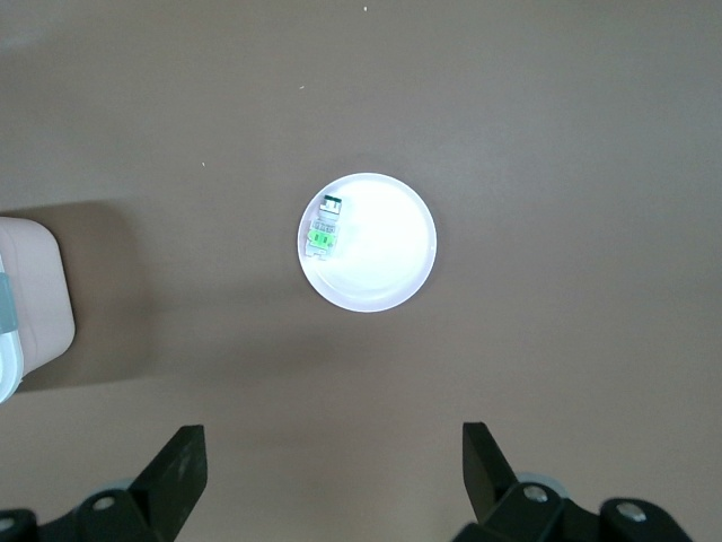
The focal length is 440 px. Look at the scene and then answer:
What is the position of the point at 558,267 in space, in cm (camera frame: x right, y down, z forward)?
(26.6, -0.8, 59.3)

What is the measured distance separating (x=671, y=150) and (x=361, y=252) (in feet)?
1.42

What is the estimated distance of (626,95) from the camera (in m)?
0.56

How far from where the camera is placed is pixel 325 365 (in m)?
0.62

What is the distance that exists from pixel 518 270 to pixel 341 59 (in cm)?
36.6

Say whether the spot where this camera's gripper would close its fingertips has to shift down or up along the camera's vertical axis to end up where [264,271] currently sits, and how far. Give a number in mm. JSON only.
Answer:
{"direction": "up", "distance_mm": 61}

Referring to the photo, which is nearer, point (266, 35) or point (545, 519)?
point (545, 519)

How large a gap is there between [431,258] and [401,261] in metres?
0.04

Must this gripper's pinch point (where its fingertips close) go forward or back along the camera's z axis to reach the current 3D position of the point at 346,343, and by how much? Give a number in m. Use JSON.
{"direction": "forward", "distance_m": 0.450}

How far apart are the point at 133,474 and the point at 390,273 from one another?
1.594 feet

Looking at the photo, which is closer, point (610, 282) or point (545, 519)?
point (545, 519)

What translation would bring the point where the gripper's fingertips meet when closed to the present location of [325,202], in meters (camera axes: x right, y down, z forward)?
(-0.039, -0.150, 0.400)

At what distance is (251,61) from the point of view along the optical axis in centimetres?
57.0

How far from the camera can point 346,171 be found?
23.03 inches

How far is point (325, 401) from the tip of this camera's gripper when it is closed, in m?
0.48

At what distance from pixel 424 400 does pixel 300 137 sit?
0.40m

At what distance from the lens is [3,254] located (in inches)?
18.77

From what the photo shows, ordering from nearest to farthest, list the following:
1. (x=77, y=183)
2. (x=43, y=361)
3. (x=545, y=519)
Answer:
1. (x=545, y=519)
2. (x=43, y=361)
3. (x=77, y=183)

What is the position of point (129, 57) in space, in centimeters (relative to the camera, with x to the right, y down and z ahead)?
(-31.1, -28.6, 57.3)

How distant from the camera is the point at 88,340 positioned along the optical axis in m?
0.62

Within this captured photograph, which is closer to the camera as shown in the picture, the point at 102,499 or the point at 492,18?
the point at 102,499

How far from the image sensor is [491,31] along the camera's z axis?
1.832 ft

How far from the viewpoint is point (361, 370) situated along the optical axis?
0.62 metres

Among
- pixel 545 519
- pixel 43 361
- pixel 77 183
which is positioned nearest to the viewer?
pixel 545 519

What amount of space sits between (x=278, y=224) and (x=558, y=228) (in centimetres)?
38.0

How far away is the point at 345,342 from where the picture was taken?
0.61m

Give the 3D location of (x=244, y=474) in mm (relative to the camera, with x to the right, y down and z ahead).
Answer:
(-176, 298, 641)
